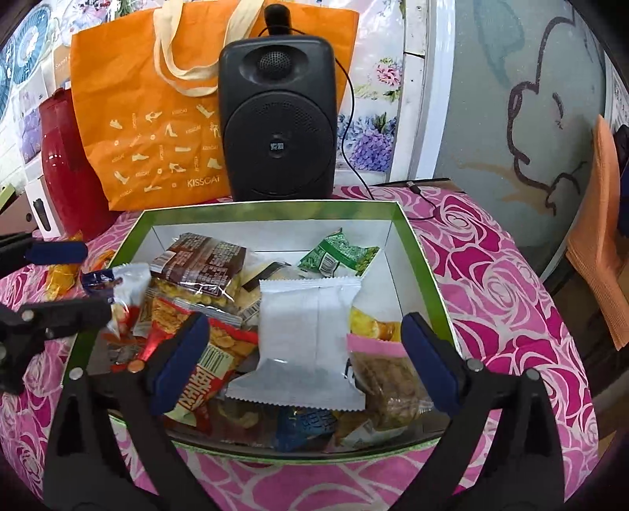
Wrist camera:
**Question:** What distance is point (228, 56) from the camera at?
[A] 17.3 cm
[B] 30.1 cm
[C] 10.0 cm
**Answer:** A

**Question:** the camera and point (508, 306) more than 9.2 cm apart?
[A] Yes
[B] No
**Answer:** A

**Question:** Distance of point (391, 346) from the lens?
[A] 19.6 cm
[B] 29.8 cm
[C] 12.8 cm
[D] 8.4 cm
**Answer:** C

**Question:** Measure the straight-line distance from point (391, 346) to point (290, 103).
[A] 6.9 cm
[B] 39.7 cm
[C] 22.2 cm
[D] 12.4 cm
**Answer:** C

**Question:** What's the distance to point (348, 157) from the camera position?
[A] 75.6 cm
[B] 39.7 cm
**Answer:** B

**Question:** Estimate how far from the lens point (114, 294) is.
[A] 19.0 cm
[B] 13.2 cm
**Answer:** B

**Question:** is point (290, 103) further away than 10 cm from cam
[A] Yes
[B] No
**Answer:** A

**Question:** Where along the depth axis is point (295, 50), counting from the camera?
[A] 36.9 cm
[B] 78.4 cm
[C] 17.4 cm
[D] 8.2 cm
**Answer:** C

